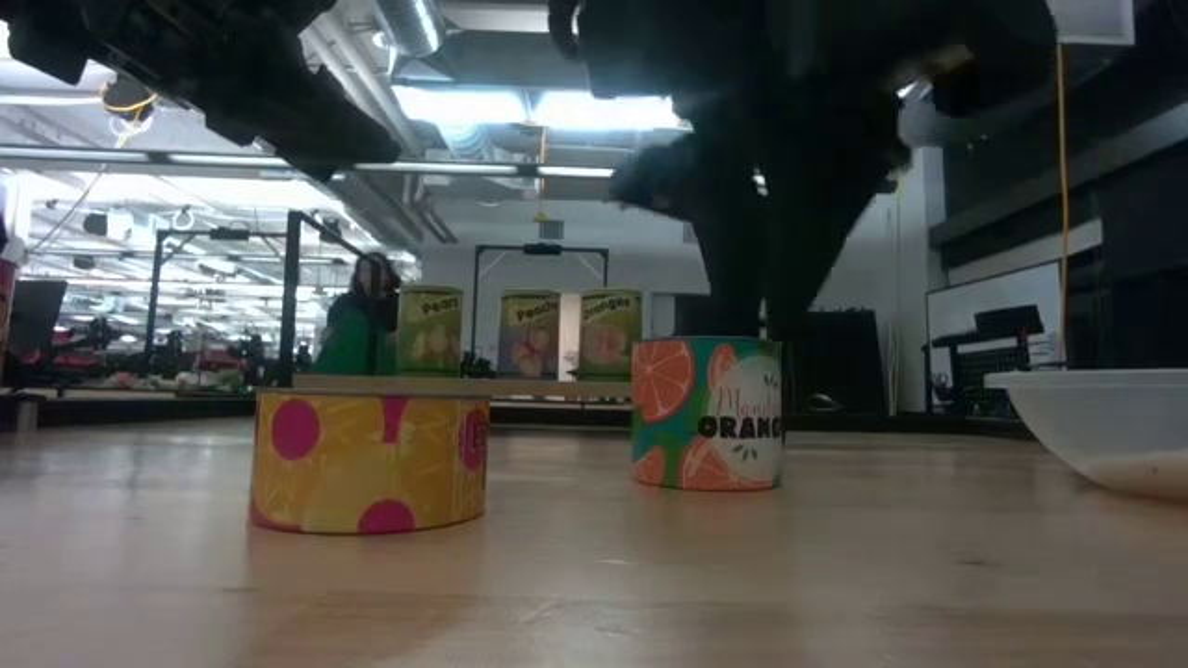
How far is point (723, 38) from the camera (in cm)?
21.2
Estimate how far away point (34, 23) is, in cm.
32.7
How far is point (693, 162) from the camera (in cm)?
26.1
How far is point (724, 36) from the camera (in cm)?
21.2
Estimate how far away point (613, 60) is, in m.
0.216
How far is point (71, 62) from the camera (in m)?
0.353
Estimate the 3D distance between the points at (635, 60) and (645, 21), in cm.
1.8
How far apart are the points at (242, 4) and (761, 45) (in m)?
0.272
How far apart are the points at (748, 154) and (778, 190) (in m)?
0.047
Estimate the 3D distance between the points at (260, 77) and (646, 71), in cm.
20.7
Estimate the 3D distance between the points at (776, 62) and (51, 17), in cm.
37.4
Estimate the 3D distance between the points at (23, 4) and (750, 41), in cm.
38.0
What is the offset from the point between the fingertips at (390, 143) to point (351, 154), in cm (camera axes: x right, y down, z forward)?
-2.5, 0.3, 0.9
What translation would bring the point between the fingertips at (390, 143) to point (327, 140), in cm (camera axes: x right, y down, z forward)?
-2.8, 0.2, -1.3
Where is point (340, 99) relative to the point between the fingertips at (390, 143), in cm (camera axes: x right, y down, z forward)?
-2.0, -1.8, -1.6
